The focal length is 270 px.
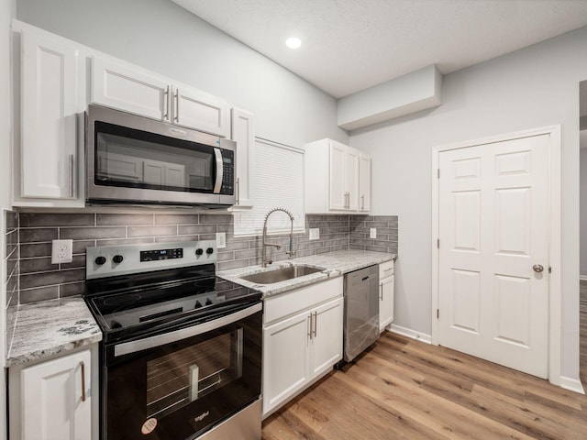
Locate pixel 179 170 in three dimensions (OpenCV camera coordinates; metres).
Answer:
(-0.65, -0.28, 1.52)

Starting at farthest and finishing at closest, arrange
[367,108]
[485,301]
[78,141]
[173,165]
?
[367,108] > [485,301] > [173,165] > [78,141]

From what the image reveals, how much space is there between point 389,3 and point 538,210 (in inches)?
80.9

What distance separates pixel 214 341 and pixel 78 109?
4.23ft

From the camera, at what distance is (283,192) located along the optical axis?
272 centimetres

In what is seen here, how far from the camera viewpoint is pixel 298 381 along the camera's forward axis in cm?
191

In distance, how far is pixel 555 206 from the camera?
2168 millimetres

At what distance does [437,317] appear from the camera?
111 inches

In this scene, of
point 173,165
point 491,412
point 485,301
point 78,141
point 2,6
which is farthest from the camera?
point 485,301

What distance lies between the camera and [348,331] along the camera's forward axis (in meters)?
2.32

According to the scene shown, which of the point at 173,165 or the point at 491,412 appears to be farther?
the point at 491,412

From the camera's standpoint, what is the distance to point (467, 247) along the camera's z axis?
8.66 feet

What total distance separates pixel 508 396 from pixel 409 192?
1.96 metres

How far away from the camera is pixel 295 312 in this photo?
1.86 meters

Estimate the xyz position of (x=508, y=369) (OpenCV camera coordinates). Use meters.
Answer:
(1.93, 1.35, 2.39)

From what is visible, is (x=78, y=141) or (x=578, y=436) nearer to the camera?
(x=78, y=141)

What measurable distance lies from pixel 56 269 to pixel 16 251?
187 mm

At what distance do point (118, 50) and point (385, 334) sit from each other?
352 centimetres

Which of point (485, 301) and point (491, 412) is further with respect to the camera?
point (485, 301)

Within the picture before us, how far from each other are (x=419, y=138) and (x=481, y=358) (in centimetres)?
231

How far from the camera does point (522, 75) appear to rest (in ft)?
7.73

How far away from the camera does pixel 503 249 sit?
245 cm

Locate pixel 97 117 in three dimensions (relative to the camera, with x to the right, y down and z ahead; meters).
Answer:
(-0.91, -0.47, 1.23)
